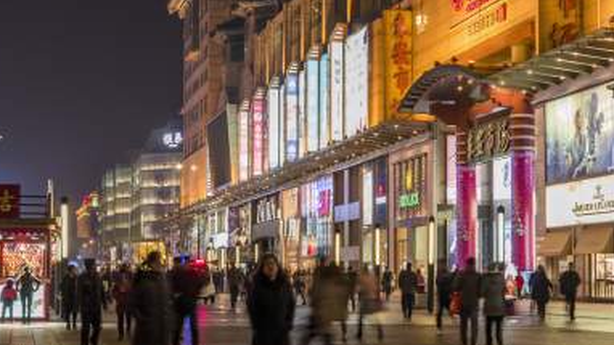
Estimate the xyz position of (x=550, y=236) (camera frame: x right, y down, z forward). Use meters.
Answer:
(9.15, 2.41, 50.02)

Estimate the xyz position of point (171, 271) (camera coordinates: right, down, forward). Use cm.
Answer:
(-231, 170, 2259)

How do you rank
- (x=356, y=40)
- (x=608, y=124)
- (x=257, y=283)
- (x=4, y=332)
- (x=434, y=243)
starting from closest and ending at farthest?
(x=257, y=283) < (x=4, y=332) < (x=608, y=124) < (x=434, y=243) < (x=356, y=40)

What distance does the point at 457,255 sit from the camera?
58.8m

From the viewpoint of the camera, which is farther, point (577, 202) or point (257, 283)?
point (577, 202)

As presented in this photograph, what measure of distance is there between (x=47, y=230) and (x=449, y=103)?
81.3 ft

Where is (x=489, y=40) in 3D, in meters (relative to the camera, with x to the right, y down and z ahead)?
(7.48, -5.41, 54.34)

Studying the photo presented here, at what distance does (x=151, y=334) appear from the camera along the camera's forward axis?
45.2 feet

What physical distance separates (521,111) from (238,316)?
51.3ft

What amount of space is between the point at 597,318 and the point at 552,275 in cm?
1259

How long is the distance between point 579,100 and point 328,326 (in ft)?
105

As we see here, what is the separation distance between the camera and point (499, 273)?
2538 cm

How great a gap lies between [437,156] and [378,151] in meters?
9.94

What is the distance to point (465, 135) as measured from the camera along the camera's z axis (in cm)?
5859

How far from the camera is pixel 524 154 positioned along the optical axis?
169 feet

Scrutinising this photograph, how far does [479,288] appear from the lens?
2463 cm

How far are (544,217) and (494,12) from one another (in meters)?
8.92

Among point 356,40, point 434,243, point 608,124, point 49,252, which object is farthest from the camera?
point 356,40

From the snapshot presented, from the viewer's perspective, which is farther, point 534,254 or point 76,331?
point 534,254

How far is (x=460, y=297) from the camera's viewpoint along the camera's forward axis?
25.3 m

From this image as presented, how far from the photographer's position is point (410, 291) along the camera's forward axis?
37.9 m

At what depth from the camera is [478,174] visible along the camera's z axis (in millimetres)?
58419

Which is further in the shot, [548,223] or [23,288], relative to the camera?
[548,223]
